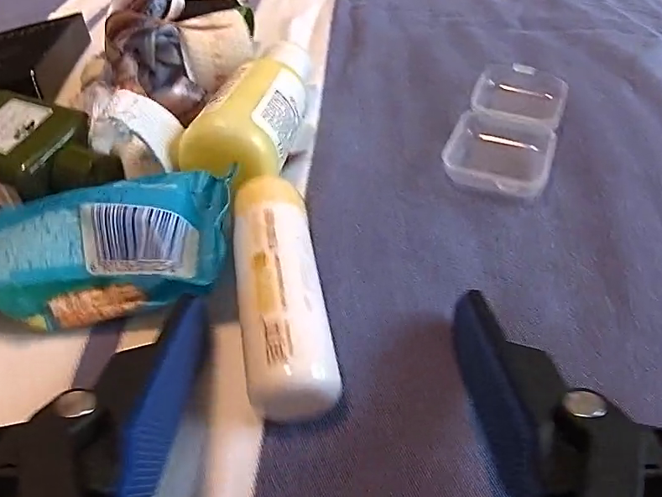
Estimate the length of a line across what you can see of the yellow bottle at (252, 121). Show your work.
Physical size ≈ 2.9 cm
Edges: (219, 92), (290, 153)
Size in pixels = √((290 - 219)² + (153 - 92)²) = 94 px
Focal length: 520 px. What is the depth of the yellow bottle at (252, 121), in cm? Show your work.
Depth = focal length · physical size / size in pixels = 520 · 2.9 / 94 = 16.0 cm
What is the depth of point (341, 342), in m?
0.120
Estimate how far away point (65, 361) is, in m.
0.118
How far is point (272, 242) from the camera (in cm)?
12.1
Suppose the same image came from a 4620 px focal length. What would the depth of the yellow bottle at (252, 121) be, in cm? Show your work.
Depth = focal length · physical size / size in pixels = 4620 · 2.9 / 94 = 142.5 cm
